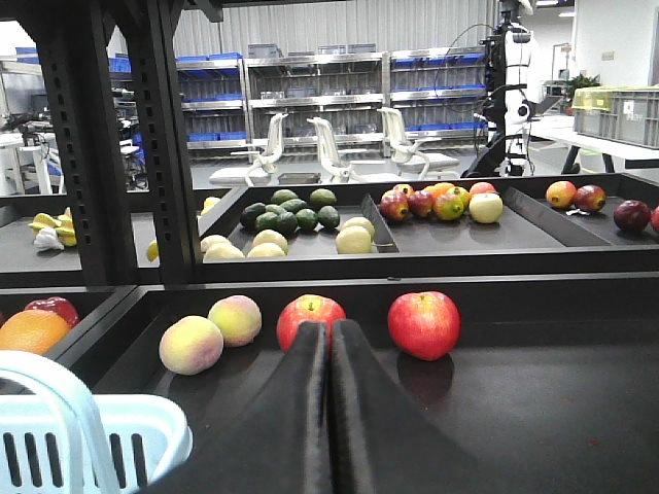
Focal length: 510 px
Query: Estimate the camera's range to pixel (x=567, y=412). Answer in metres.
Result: 0.580 m
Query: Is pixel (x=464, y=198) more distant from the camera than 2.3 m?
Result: No
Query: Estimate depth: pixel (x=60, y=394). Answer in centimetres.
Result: 23.9 cm
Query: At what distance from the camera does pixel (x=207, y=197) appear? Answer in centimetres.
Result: 163.2 cm
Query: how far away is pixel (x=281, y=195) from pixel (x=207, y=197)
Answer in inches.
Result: 10.4 in
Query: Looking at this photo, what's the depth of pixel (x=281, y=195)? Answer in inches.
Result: 60.5 in
